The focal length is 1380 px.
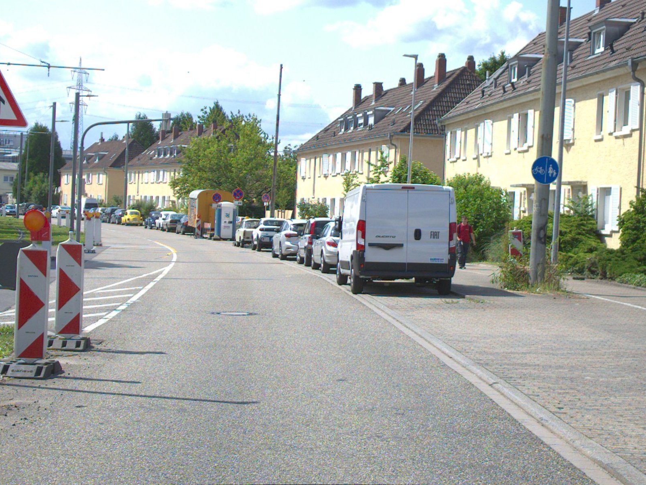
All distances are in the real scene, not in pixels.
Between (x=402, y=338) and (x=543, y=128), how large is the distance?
33.9 meters

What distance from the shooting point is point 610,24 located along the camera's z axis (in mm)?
46222

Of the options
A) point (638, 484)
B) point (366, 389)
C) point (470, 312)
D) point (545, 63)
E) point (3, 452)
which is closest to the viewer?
point (638, 484)

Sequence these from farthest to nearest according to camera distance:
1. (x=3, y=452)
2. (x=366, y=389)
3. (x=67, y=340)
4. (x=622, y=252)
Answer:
(x=622, y=252), (x=67, y=340), (x=366, y=389), (x=3, y=452)

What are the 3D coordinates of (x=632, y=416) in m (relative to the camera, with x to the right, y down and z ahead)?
(2.48, 1.39, 11.11)

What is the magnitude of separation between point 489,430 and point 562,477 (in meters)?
1.74

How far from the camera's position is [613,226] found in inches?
1683

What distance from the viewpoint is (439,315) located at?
22136mm

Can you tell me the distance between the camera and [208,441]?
948 cm

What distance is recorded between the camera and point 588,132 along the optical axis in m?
45.3

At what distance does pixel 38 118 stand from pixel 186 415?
673 centimetres

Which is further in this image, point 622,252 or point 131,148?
point 622,252

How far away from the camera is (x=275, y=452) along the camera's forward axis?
9066 mm

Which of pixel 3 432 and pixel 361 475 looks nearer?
pixel 361 475

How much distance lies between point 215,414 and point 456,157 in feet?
219

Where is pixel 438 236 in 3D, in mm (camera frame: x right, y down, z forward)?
(2301, -112, 27527)

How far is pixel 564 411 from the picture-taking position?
11.3m

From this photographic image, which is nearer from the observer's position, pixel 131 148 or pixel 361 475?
pixel 361 475

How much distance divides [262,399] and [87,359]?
3887mm

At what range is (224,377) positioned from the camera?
13.1 metres

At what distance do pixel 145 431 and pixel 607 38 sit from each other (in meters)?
39.3

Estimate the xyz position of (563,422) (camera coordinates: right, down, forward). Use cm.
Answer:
(183, 136, 1055)

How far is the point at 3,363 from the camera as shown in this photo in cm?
1327
